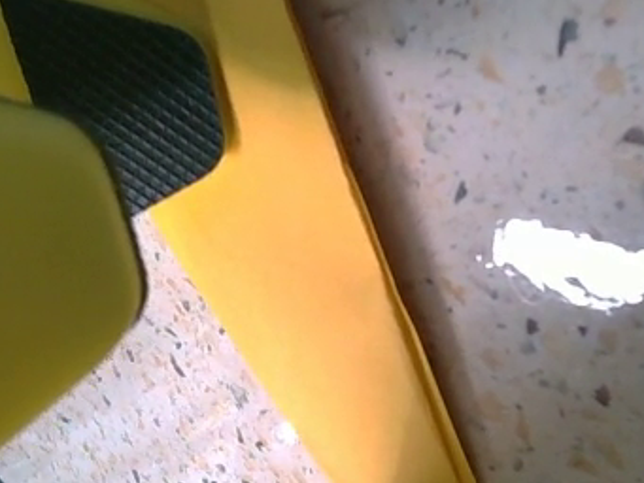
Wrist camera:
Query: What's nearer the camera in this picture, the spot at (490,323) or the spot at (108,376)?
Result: The spot at (490,323)
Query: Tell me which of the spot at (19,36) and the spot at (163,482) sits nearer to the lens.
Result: The spot at (19,36)
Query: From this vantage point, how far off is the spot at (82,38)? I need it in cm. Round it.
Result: ~8 centimetres
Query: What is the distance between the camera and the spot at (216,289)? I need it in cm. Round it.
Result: ~10 centimetres
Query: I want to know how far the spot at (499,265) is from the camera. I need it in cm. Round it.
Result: ~6 centimetres
